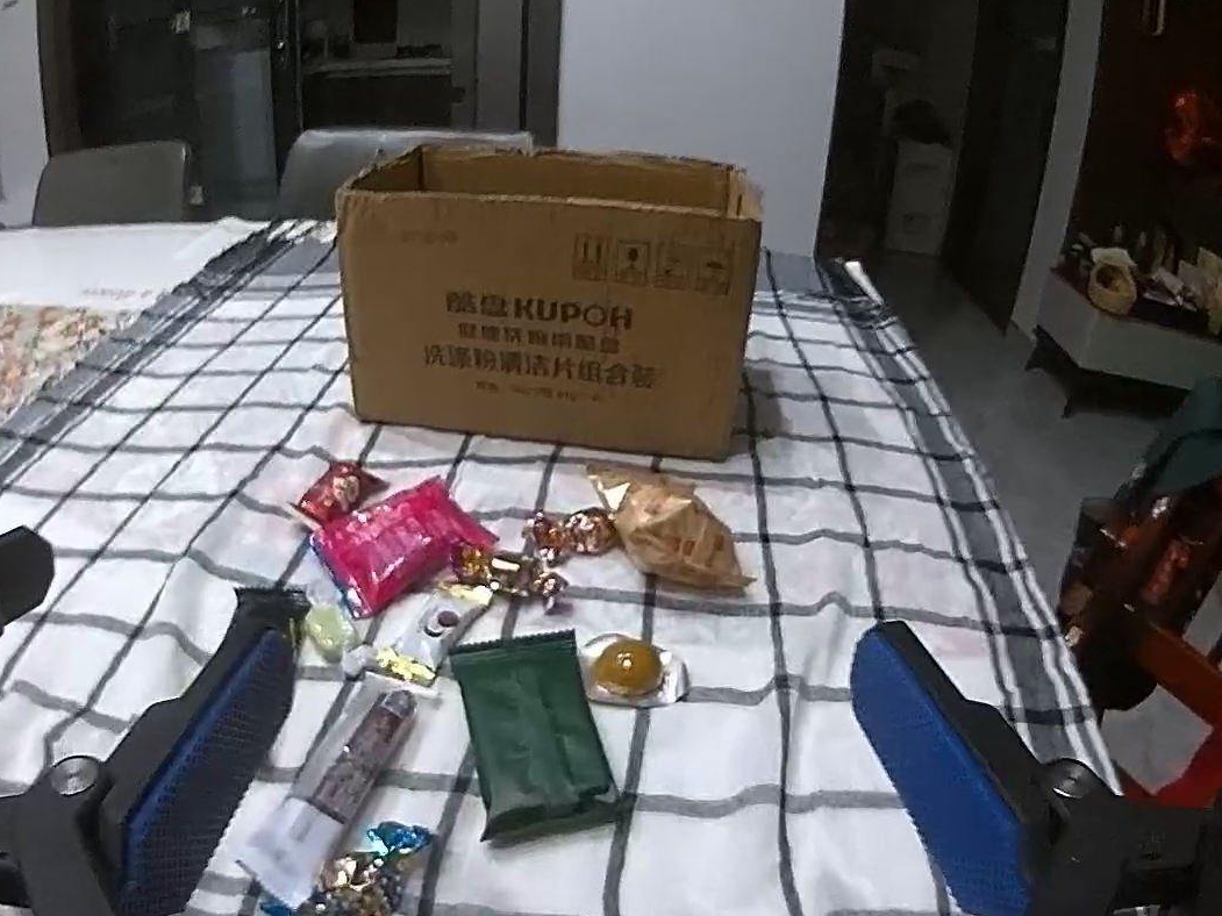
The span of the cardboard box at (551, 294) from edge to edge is 23 centimeters.
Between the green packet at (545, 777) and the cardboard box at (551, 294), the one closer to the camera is the green packet.
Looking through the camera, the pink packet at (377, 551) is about 32 centimeters away.
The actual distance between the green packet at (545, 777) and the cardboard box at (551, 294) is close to 24 centimeters.
